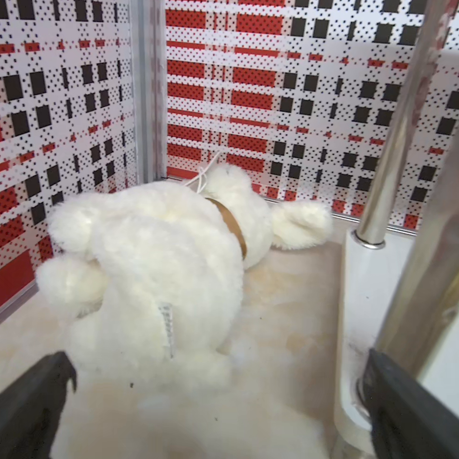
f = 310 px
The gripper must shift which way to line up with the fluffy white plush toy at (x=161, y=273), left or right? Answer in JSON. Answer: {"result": "left"}
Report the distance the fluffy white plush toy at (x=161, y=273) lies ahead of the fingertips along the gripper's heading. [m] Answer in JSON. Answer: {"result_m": 0.088}
